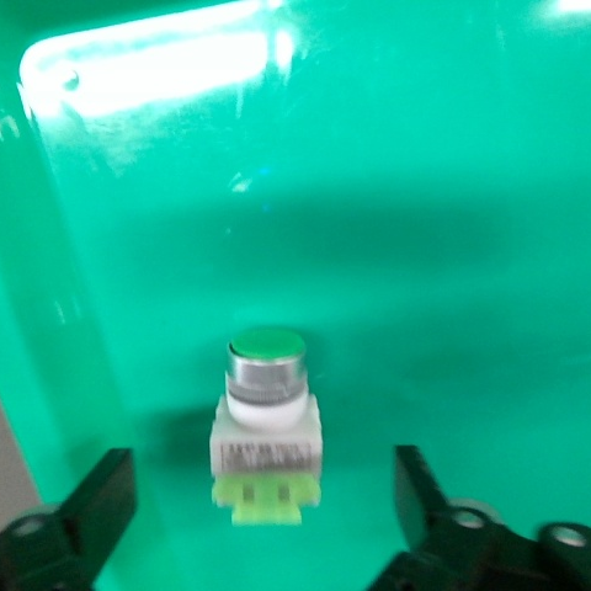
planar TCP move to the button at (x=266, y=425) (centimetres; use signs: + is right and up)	[0, 2]
